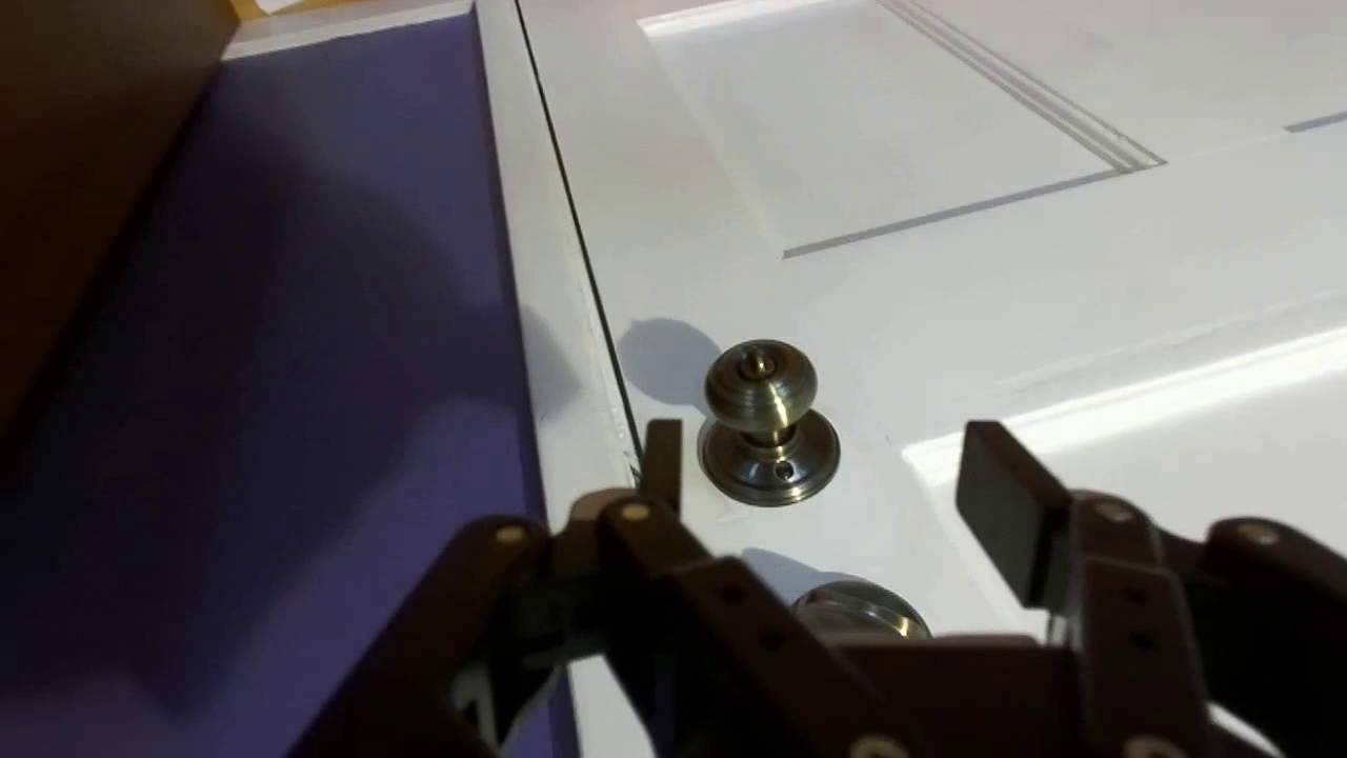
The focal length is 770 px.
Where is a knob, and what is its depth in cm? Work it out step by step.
Location: (769, 440)
Edges: (769, 340), (769, 505)
Apparent size = 505 - 340 = 165 px
Physical size ≈ 7.9 cm
Depth = focal length * physical size / apparent size = 770 * 7.9 / 165 = 36.9 cm
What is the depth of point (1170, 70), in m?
0.641
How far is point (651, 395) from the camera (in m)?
0.438
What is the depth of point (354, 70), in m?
0.885
